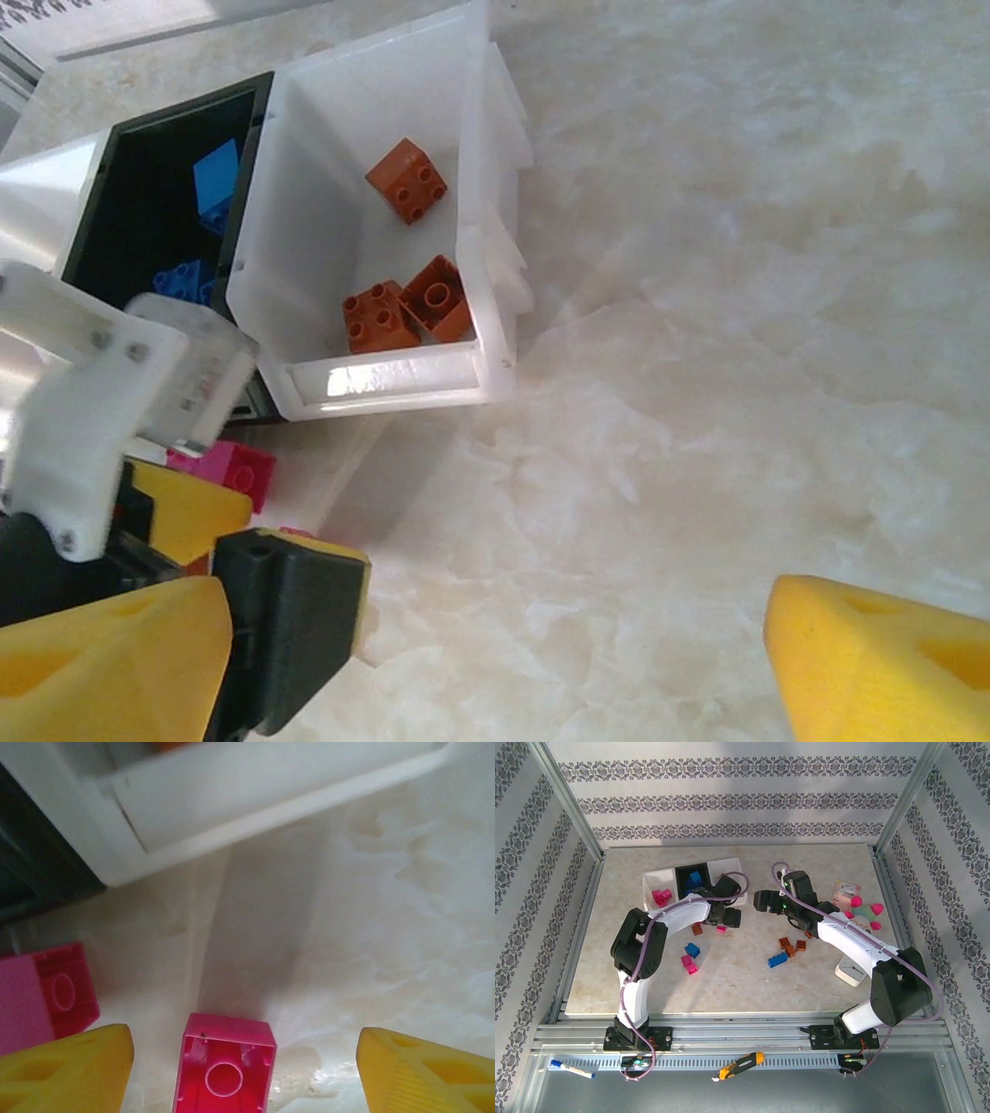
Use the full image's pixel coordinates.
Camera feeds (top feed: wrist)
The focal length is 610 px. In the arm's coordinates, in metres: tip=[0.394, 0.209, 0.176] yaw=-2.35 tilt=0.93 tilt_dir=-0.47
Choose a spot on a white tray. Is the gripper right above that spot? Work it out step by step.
White tray: pixel (479, 185)
Going straight down, the gripper lands at: (658, 633)
Gap right in the image ≈ -0.039 m
Gap up in the image ≈ 0.163 m
Image right, in the arm's axes = (cos(yaw), sin(yaw)) = (cos(-2.35), sin(-2.35)) = (-0.703, -0.711)
Image up, in the arm's axes = (-sin(yaw), cos(yaw)) = (0.711, -0.703)
Move = gap right × image right + gap up × image up = -0.039 × (-0.703, -0.711) + 0.163 × (0.711, -0.703) = (0.143, -0.087) m
New position = tip + move = (0.394, 0.209) + (0.143, -0.087) = (0.537, 0.122) m
Distance to move = √(0.143² + (-0.087)²) = 0.167 m
Lined up (within 0.02 m)? 0.167 ≥ 0.02, so no
